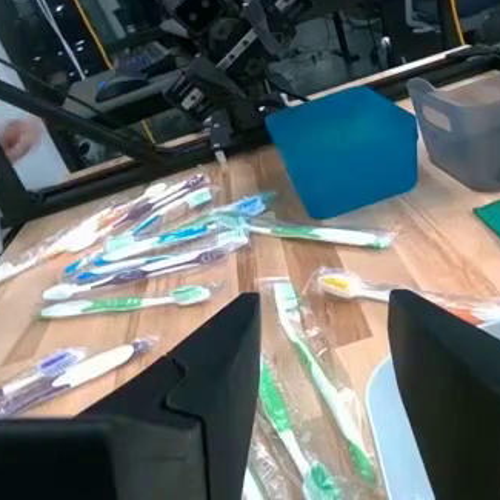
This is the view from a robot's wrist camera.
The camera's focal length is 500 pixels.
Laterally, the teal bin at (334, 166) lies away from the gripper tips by 3.4 cm to the right.
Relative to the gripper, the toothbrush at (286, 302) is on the left.
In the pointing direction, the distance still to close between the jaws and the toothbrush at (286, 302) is 23.3 cm.
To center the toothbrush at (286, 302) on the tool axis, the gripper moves 1.0 cm to the left and 13.2 cm down.
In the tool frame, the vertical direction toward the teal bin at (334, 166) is down.
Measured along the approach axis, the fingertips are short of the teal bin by 34.9 cm.
